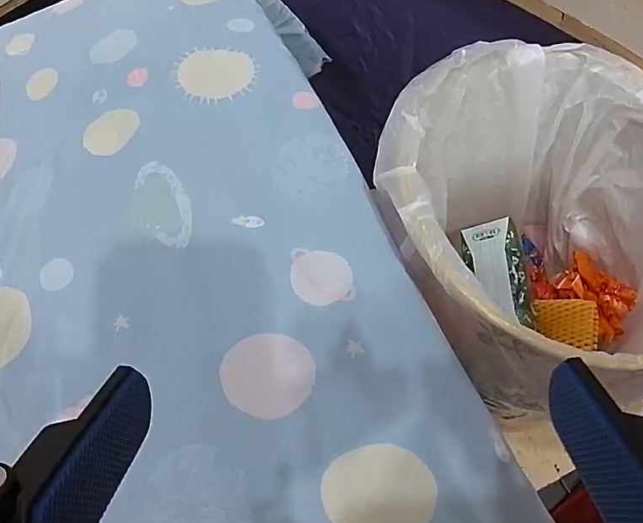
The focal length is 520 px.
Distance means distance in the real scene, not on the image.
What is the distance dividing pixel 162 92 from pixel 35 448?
340mm

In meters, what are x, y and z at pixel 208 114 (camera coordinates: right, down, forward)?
(-0.082, -0.104, 0.357)

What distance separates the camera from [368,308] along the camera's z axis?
0.281 metres

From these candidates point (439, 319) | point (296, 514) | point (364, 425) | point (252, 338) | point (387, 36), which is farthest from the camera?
point (387, 36)

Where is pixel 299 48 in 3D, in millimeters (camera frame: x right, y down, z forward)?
(-28, -253, 586)

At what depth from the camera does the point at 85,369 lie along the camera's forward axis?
0.865ft

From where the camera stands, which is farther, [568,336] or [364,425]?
[568,336]

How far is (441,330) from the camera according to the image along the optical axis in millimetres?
301

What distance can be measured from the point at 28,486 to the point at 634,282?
1.489ft

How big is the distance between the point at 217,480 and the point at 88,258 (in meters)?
0.156

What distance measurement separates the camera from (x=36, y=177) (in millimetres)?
336

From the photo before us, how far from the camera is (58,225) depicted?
0.314m

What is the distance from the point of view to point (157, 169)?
333 millimetres

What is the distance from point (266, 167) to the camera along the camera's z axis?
0.332m

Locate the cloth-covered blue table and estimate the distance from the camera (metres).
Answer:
(23, 260), 0.301 metres

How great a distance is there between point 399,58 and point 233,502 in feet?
1.982

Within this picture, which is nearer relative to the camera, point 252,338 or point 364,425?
point 364,425

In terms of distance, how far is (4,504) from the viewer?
0.066 m
